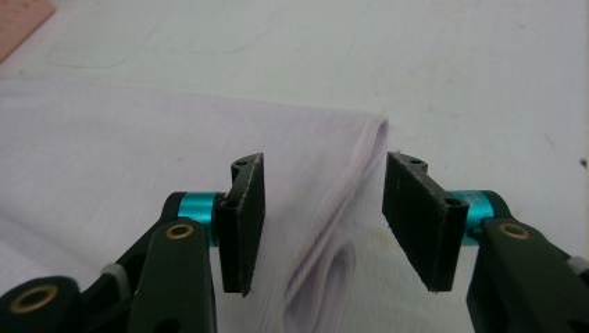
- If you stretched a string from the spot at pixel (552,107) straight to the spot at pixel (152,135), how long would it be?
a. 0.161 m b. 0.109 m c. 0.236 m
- c
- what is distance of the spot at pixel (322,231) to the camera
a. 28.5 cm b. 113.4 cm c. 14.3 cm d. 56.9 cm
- c
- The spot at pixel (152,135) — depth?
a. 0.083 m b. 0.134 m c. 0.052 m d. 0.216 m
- d
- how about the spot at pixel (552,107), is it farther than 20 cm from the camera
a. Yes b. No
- b
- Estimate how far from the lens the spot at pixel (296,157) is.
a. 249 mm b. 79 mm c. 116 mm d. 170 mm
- d
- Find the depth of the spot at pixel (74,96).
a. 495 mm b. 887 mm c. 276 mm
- c
